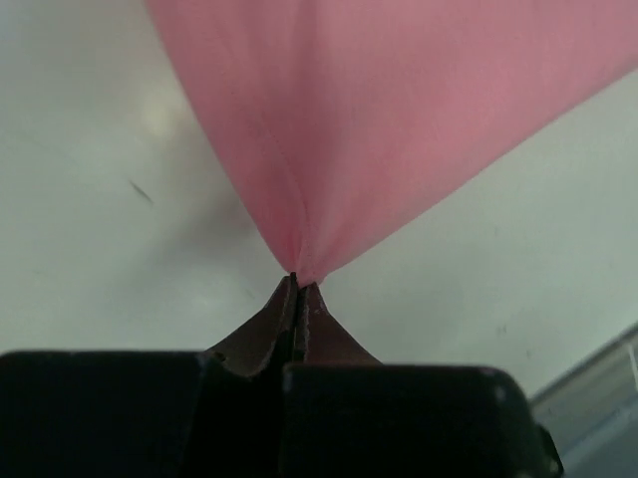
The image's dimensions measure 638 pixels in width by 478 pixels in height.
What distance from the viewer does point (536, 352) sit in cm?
32.6

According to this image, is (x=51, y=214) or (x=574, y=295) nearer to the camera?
(x=51, y=214)

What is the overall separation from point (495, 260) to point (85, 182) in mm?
274

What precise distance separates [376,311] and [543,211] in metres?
0.148

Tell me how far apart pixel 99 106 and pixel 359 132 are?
139mm

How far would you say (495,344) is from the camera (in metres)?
0.311

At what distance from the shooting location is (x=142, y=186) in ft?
0.697

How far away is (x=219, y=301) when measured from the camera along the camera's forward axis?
9.48 inches

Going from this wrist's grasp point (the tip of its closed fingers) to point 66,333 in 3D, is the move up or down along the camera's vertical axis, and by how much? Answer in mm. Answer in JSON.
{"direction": "down", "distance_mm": 35}

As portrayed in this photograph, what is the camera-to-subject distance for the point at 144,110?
0.203 m

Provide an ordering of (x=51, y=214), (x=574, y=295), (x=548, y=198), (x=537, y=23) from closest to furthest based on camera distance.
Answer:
(x=51, y=214) → (x=537, y=23) → (x=548, y=198) → (x=574, y=295)

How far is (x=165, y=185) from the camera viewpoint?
21.6 cm

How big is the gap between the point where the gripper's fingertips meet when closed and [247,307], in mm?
107

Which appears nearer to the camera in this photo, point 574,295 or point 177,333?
point 177,333

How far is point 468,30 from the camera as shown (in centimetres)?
22.7

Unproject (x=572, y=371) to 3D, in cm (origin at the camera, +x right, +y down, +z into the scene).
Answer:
(22.8, 11.6, 34.4)

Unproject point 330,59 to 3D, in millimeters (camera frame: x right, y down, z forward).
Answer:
(7, -101, 214)

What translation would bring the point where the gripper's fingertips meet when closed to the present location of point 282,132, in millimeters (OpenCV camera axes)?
(-14, -79, 71)

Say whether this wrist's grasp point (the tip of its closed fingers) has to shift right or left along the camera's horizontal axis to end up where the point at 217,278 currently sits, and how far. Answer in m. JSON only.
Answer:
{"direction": "left", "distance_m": 0.055}

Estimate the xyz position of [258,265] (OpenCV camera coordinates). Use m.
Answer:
(-0.036, 0.015, 0.242)

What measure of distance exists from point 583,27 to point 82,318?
352 mm

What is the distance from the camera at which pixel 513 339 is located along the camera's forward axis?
31.6 centimetres

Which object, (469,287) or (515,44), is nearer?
(515,44)

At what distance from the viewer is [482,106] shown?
24.2 cm

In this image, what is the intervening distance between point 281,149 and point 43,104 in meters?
0.120

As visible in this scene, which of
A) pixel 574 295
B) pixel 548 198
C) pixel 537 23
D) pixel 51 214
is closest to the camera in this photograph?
pixel 51 214

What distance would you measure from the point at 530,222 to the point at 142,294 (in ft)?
0.896
